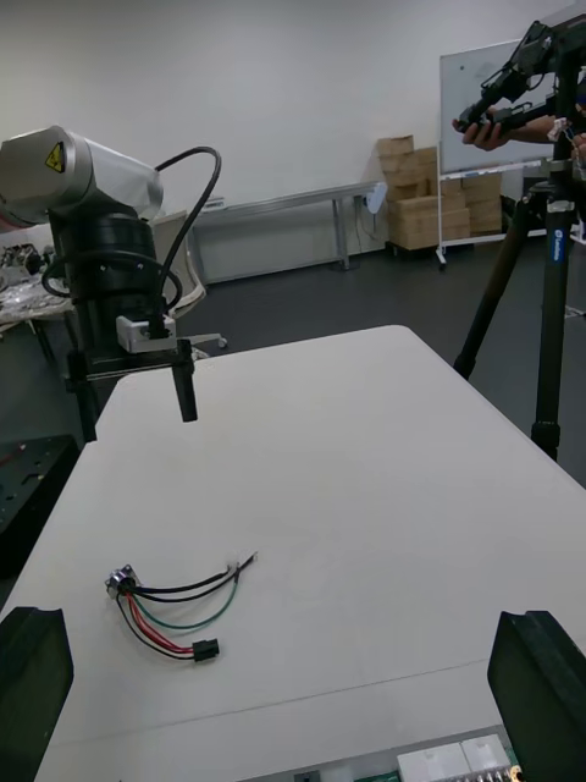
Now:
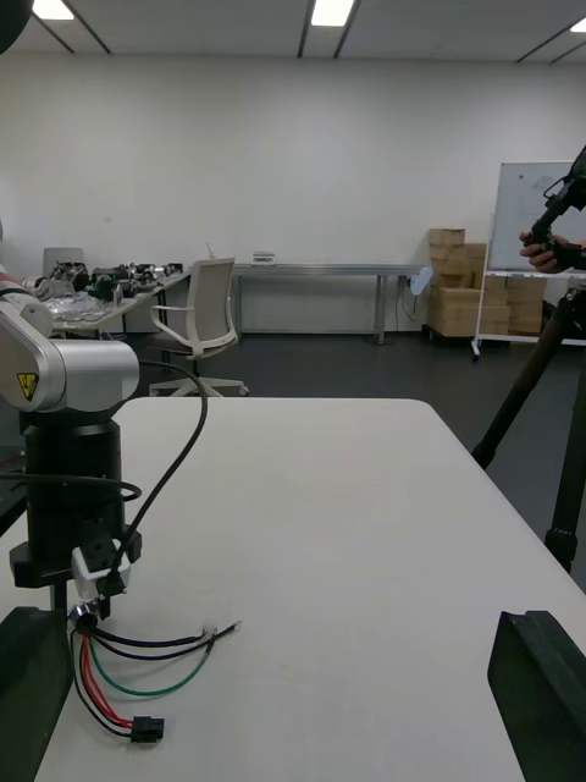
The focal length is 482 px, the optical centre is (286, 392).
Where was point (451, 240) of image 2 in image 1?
[400, 149]
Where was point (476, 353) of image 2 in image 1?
[442, 261]
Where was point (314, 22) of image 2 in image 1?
out of view
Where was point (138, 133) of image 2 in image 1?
[53, 90]
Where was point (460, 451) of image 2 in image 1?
[443, 367]
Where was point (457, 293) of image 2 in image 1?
[414, 204]
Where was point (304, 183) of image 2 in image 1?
[240, 115]
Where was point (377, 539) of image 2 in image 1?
[383, 464]
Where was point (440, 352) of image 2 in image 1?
[407, 267]
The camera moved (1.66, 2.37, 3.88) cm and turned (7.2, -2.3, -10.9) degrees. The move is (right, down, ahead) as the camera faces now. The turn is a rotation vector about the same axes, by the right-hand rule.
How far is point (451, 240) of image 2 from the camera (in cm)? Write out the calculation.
Same point in image 1: (400, 149)
Lens distortion: small
Corrected for the turn = (400, 149) rotated by (-7.2, 2.3, 10.9) degrees = (451, 244)
Disparity in y = 244 − 240 = 4 px, too small to triangulate
Depth ≈ 486.4 cm
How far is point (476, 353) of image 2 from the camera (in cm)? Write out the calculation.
Same point in image 1: (442, 261)
Lens distortion: small
Corrected for the turn = (442, 261) rotated by (-7.2, 2.3, 10.9) degrees = (476, 356)
Disparity in y = 356 − 353 = 3 px, too small to triangulate
Depth ≈ 462.4 cm
